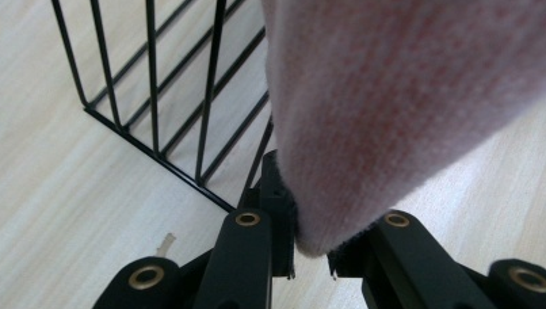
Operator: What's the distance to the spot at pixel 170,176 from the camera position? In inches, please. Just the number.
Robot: 7.5
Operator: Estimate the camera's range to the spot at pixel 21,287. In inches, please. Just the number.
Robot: 6.8
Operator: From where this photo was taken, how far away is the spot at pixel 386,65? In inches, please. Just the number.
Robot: 1.8
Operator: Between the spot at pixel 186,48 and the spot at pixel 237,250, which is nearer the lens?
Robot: spot at pixel 237,250
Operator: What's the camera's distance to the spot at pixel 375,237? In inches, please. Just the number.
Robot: 2.8
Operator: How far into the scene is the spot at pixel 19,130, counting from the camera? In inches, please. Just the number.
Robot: 8.0
